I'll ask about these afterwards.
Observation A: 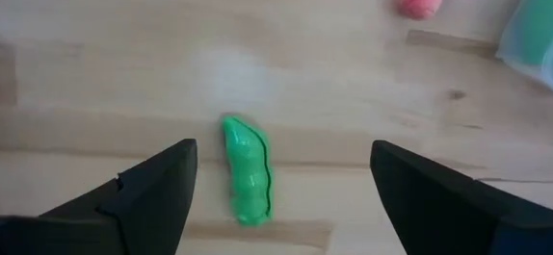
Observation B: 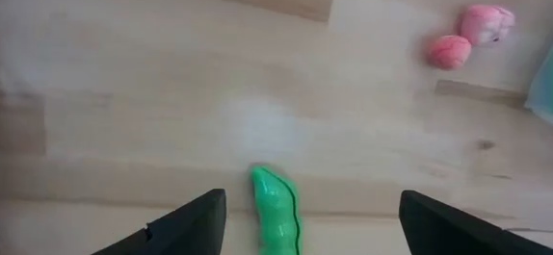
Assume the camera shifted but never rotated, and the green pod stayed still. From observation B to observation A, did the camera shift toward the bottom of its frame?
yes
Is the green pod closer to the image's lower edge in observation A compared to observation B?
no
